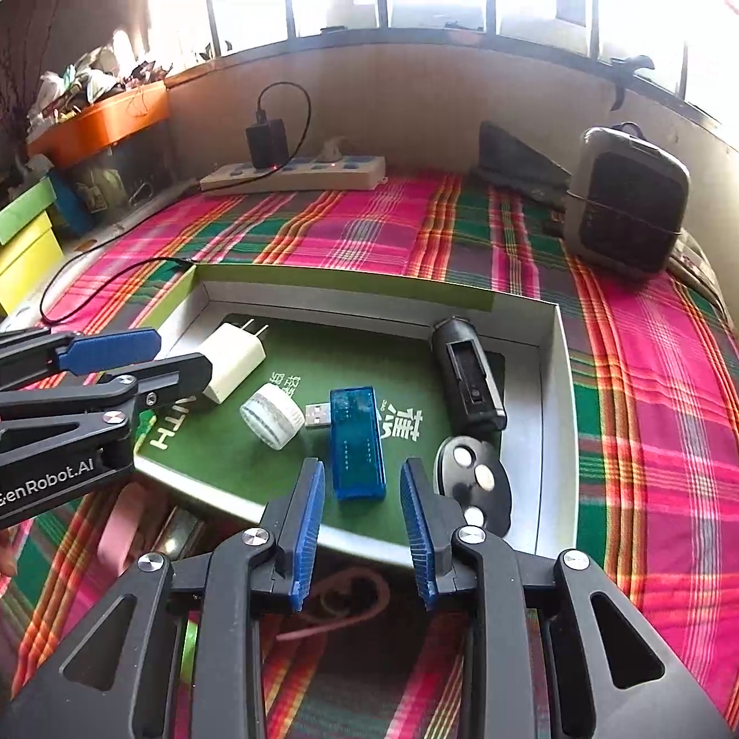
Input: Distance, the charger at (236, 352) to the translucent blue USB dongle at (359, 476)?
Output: ~3.8 inches
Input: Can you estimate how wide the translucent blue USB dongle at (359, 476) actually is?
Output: ~0.8 inches
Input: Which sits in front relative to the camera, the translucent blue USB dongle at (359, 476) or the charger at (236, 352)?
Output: the translucent blue USB dongle
